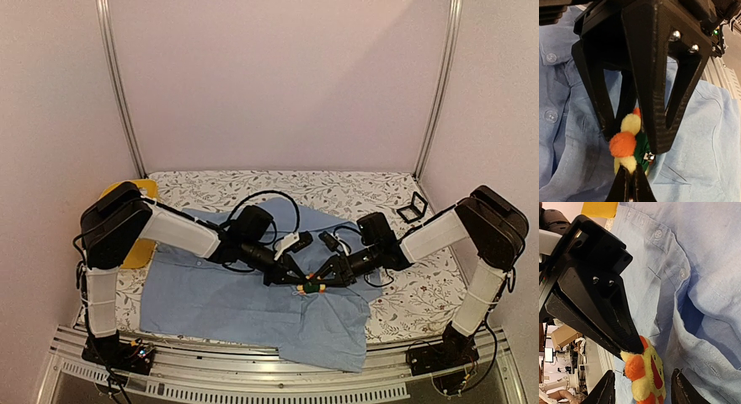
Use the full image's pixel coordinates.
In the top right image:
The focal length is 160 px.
Check whether the brooch at (624, 143) sits less than 40 millimetres away from the jaw tips. (yes/no) -> yes
